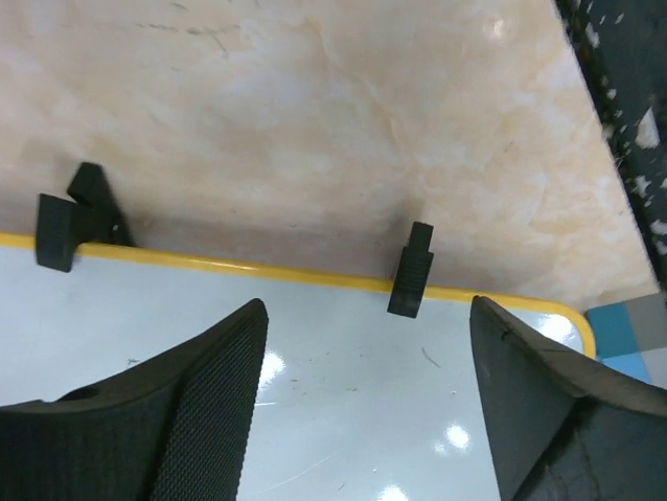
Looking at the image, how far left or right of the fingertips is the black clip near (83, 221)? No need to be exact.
12 cm left.

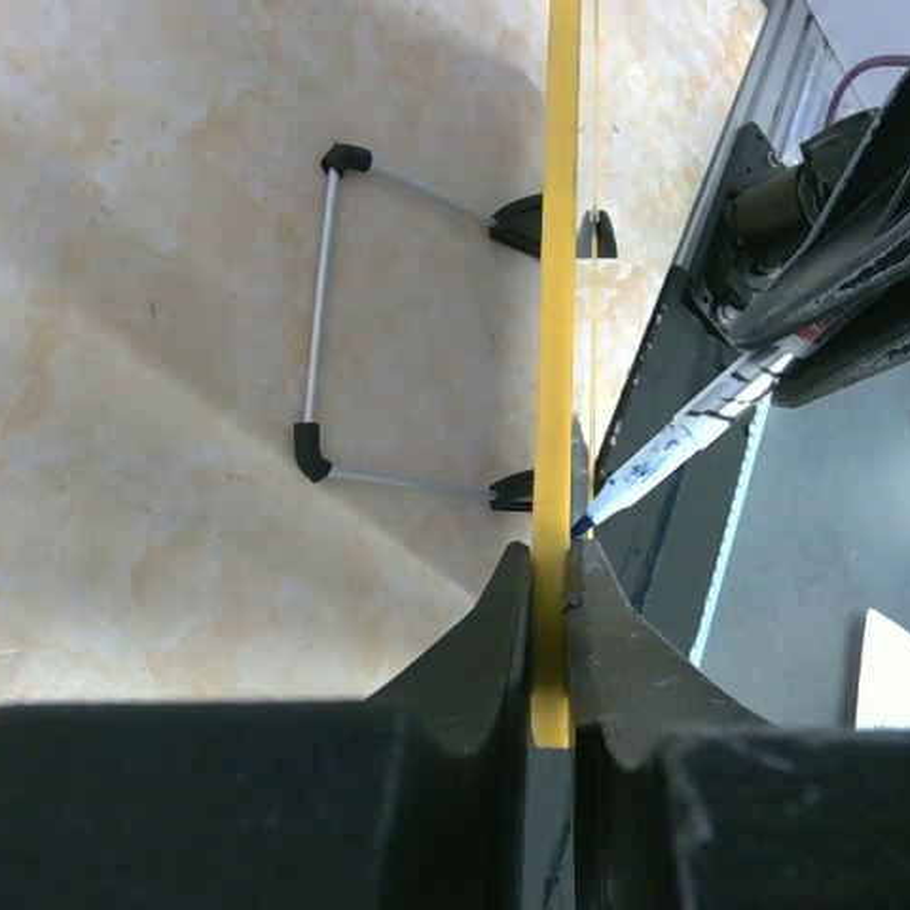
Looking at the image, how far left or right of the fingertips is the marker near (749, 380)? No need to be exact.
4 cm right.

